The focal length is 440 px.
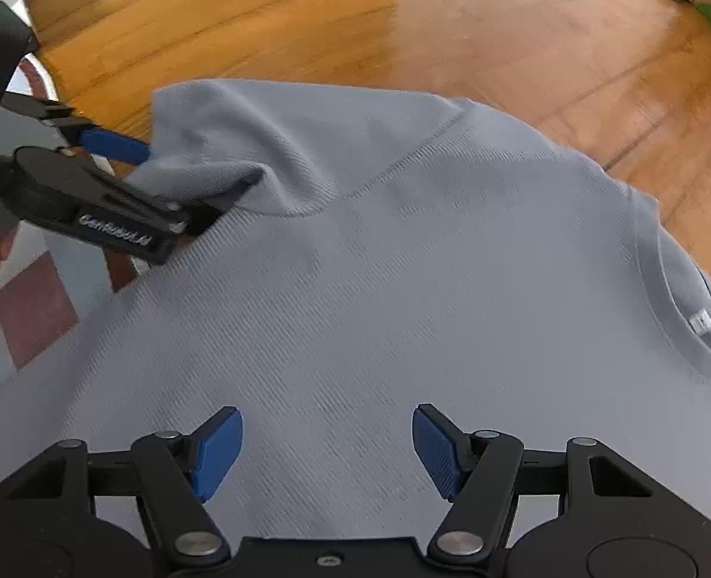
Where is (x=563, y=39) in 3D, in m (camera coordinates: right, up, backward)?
(0.233, 0.278, -0.396)

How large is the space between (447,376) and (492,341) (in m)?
0.034

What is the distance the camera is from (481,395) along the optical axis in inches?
8.51

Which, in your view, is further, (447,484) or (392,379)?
(392,379)

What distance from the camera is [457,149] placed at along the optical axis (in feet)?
0.887

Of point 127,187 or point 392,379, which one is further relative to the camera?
point 392,379

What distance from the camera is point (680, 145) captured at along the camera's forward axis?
0.350 meters

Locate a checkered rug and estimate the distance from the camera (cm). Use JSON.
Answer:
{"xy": [30, 307], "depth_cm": 22.7}

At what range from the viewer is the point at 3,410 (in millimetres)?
198

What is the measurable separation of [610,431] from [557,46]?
1.260 feet

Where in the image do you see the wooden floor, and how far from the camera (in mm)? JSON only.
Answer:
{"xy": [393, 2], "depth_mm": 390}

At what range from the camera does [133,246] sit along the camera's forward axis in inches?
6.58

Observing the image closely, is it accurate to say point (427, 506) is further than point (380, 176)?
No

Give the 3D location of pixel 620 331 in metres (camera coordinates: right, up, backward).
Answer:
(0.167, -0.024, -0.242)

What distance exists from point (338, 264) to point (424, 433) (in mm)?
132

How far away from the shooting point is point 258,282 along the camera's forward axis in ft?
0.729

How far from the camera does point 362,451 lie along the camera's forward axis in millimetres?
195

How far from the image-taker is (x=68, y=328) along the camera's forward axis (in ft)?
0.737

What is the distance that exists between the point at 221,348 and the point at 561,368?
0.185 metres
